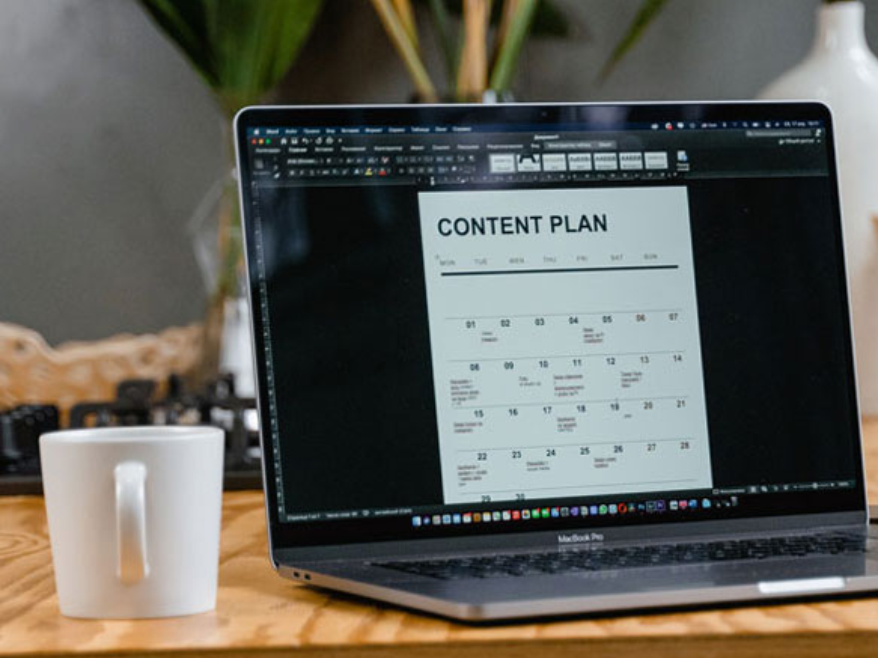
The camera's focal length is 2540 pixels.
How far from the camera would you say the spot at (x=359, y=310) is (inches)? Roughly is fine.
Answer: around 46 in
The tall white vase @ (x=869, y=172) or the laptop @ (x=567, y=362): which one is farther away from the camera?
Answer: the tall white vase
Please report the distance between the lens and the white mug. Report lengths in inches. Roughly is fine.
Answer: around 41 in
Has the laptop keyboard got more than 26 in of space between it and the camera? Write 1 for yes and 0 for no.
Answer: 1
